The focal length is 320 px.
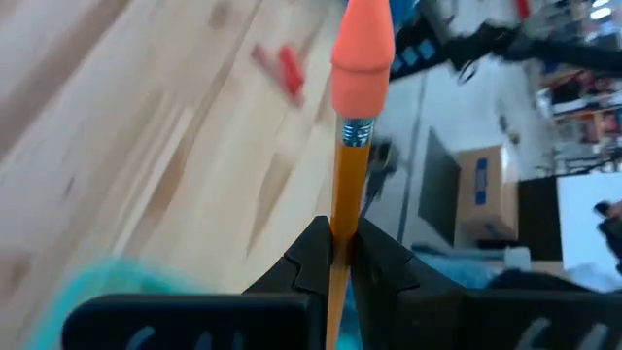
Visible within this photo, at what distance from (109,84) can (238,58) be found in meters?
0.132

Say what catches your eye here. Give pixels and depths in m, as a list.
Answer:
- orange-pink eraser cap (362, 49): 0.066 m

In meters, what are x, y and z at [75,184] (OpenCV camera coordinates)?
(-0.170, 0.004, 0.222)

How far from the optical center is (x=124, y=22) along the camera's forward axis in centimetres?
25.7

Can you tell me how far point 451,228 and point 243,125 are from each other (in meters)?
2.852

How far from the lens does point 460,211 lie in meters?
2.845

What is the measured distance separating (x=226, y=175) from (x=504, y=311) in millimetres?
294

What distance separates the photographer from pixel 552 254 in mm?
2597

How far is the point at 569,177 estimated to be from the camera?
2.941 metres

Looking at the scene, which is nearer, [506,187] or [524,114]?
[506,187]

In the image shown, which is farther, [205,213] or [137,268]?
[205,213]

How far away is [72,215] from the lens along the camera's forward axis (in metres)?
0.219

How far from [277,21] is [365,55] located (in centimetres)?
36.0

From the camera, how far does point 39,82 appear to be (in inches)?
8.43

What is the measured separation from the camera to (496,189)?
107.71 inches

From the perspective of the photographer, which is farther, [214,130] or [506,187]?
[506,187]

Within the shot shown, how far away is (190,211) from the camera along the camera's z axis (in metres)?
0.279

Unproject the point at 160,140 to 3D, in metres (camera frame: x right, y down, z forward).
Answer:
(-0.130, -0.032, 0.268)
